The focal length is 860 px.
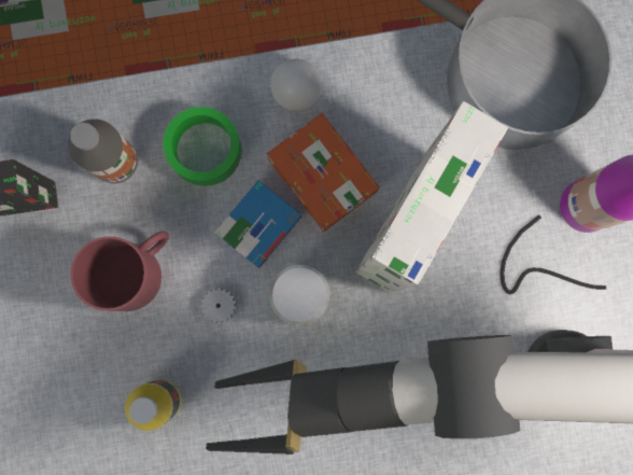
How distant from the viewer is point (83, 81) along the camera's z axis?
6.029 feet

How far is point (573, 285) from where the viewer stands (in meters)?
1.177

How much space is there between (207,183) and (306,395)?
1.311ft

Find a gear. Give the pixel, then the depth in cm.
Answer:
[213, 303], 115.1 cm

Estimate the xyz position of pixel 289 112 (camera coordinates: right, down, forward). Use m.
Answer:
(-0.038, -0.172, 1.195)

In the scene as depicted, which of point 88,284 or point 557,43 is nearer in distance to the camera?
point 88,284

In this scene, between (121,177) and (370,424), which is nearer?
(370,424)

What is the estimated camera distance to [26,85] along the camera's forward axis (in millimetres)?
1835

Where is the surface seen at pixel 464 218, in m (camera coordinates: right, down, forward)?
(0.205, -0.027, 1.185)

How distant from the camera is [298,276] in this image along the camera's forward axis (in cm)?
106.5

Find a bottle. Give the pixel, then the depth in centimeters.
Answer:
[102, 151], 105.2 centimeters

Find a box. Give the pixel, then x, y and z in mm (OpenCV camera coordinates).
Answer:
[432, 199], at (120, -39, 889)

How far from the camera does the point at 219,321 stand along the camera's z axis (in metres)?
1.149

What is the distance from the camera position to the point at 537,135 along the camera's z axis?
1.082 meters

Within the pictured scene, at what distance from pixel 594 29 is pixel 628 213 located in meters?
0.271

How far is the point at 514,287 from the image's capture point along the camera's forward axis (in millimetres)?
1172

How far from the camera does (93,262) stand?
114.2 cm

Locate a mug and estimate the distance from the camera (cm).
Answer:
(117, 273), 116.9 cm

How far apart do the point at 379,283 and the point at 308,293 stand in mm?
116

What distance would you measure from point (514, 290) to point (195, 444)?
474 millimetres

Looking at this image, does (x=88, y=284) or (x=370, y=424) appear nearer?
(x=370, y=424)
